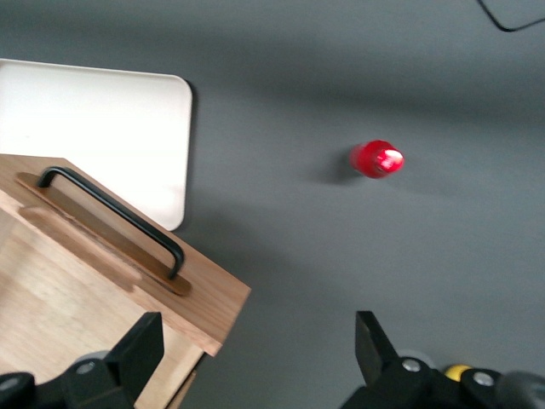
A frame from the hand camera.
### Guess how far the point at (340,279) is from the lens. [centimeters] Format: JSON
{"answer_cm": 58.3}

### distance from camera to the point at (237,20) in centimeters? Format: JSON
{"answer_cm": 53.6}

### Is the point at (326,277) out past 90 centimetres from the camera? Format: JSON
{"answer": false}

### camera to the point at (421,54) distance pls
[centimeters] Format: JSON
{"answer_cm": 51.5}

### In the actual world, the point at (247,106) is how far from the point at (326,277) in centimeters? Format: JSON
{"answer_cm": 32.7}

